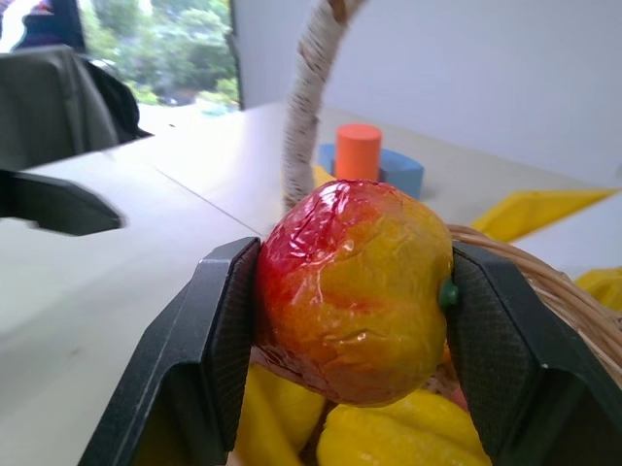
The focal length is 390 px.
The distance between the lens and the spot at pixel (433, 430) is one hundred seventy-six millimetres.
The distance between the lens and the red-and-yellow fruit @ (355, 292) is seventy-six millimetres.
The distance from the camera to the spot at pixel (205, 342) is sixty-two millimetres.
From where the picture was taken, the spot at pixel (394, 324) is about seventy-four millimetres away.
